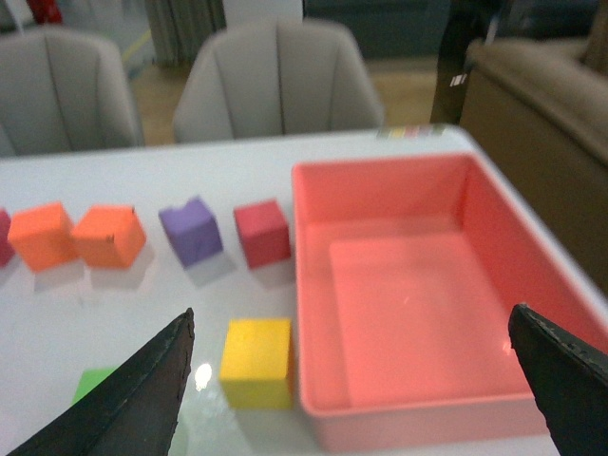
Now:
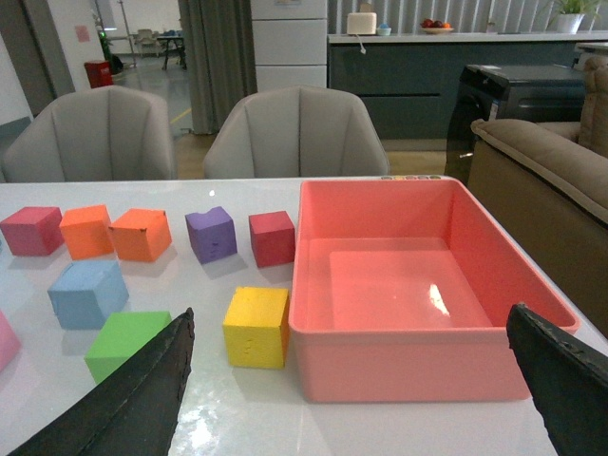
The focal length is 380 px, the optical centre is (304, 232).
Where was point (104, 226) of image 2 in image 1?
[64, 233]
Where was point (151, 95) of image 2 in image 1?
[98, 38]
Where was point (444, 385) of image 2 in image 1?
[475, 430]
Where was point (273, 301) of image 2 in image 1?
[274, 339]
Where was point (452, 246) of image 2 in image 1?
[466, 225]
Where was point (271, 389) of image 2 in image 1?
[280, 436]
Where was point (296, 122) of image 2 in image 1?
[276, 65]
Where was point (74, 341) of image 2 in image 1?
[48, 387]
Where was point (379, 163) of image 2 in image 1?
[373, 112]
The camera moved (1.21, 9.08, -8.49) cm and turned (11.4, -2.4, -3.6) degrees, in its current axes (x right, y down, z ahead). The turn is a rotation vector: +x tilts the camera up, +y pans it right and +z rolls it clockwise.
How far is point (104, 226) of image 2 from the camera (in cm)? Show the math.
Same point in image 1: (64, 233)
Lens distortion: small
With the camera's turn undone = (64, 233) rotated by (-11.4, 2.4, 3.6) degrees = (80, 294)
Parallax in y = 294 - 226 = 68 px
Pixels from centre = 294 - 232 = 62 px
Depth = (focal length * move down - pixels from centre * move ahead) / parallax = (380 * 9.08 - 62 * (-8.49)) / 68 = (3450.4 - (-526.38)) / 68 = 3976.78 / 68 = 58.5 cm
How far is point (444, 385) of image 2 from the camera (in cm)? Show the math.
Same point in image 1: (475, 430)
Lens distortion: small
With the camera's turn undone = (475, 430) rotated by (-11.4, 2.4, 3.6) degrees = (504, 558)
Parallax in y = 558 - 385 = 173 px
Pixels from centre = 558 - 232 = 326 px
Depth = (focal length * move down - pixels from centre * move ahead) / parallax = (380 * 9.08 - 326 * (-8.49)) / 173 = (3450.4 - (-2767.74)) / 173 = 6218.14 / 173 = 35.9 cm
